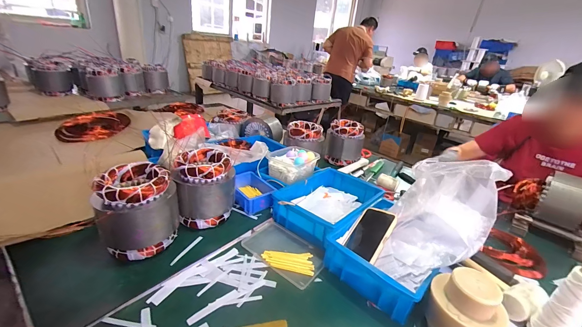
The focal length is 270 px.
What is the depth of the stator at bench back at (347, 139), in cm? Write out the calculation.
Endpoints: (344, 118), (344, 166)
Physical size ~ 19.8 cm
Size in pixels = 166 - 118 = 48 px
Depth = focal length * physical size / size in pixels = 270 * 19.8 / 48 = 111.4 cm
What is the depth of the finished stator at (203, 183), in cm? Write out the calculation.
Endpoints: (203, 147), (203, 229)
Physical size ~ 21.1 cm
Size in pixels = 229 - 147 = 82 px
Depth = focal length * physical size / size in pixels = 270 * 21.1 / 82 = 69.5 cm
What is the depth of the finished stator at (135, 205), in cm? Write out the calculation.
Endpoints: (135, 162), (135, 260)
Physical size ~ 21.1 cm
Size in pixels = 260 - 162 = 98 px
Depth = focal length * physical size / size in pixels = 270 * 21.1 / 98 = 58.1 cm
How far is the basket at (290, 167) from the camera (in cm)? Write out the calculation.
Endpoints: (266, 157), (320, 157)
Physical size ~ 17.0 cm
Size in pixels = 320 - 266 = 54 px
Depth = focal length * physical size / size in pixels = 270 * 17.0 / 54 = 85.0 cm
